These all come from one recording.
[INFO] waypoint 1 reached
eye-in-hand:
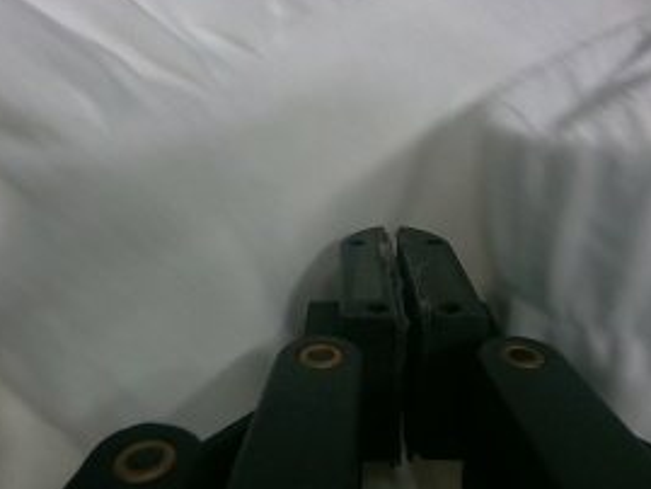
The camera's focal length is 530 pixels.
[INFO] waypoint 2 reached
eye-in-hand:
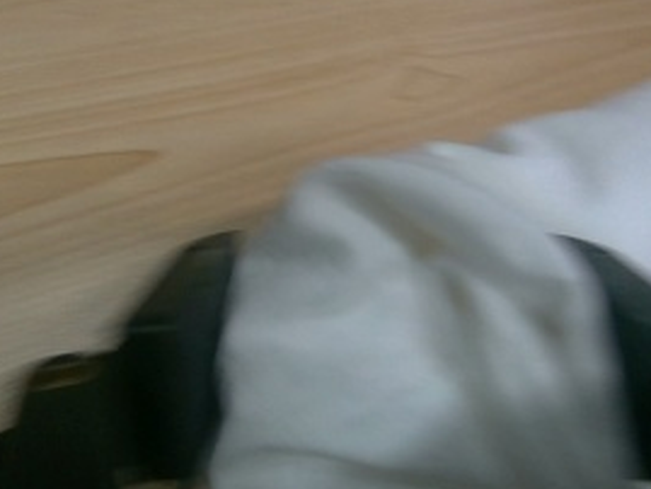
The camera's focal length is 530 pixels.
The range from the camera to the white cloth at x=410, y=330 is 0.088 m.
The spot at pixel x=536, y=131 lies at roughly 0.130 m from the camera.
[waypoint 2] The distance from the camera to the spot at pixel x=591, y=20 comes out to 0.168 m.
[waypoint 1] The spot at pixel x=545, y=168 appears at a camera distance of 0.149 m.
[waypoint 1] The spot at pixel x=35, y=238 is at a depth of 0.130 m.
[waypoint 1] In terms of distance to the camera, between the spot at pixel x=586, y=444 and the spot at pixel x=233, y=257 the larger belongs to the spot at pixel x=233, y=257.
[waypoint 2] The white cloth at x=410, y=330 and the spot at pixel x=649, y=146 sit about 0.094 m from each other.
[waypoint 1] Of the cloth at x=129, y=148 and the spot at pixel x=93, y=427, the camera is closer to the spot at pixel x=93, y=427.
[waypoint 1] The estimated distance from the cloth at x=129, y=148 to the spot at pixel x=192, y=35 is 0.046 m.
